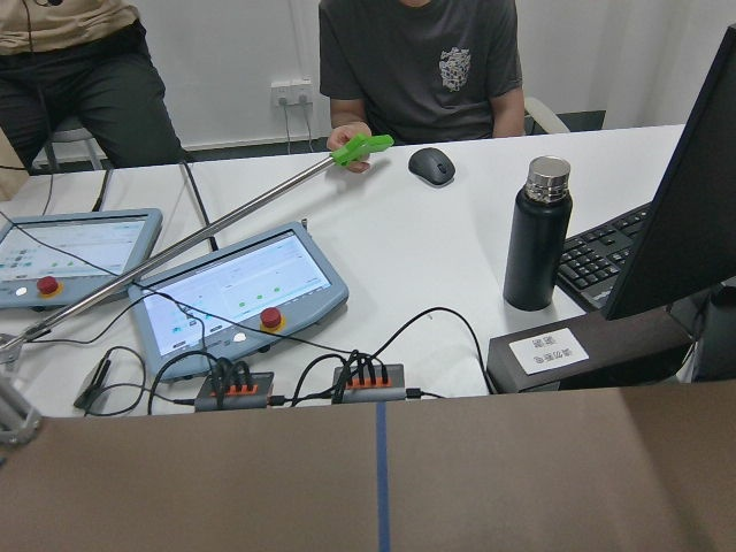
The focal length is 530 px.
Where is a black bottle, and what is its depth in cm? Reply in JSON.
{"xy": [543, 209], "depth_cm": 65.1}
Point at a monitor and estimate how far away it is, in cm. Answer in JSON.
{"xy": [683, 252], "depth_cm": 52.0}
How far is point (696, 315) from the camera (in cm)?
71.9
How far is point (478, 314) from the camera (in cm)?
77.5
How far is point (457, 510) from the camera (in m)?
0.476
